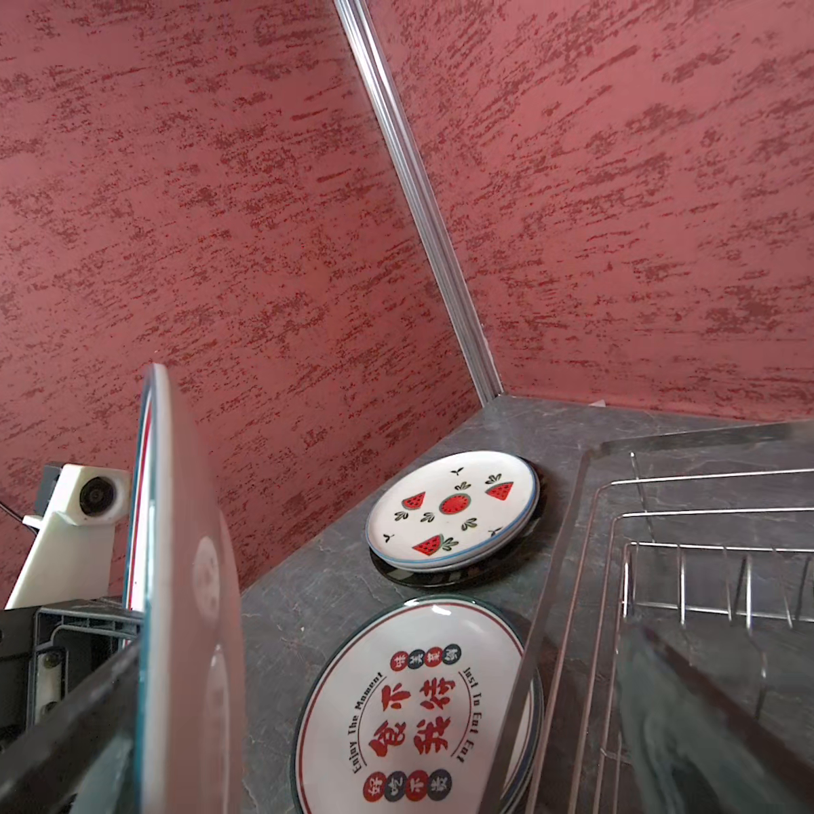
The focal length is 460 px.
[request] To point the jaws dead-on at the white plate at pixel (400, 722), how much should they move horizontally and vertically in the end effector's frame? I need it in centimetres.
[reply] You'd move 1.4 cm to the right and 28.6 cm down.
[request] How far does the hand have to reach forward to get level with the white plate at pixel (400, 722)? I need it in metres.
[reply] Roughly 0.150 m ahead of the tips.
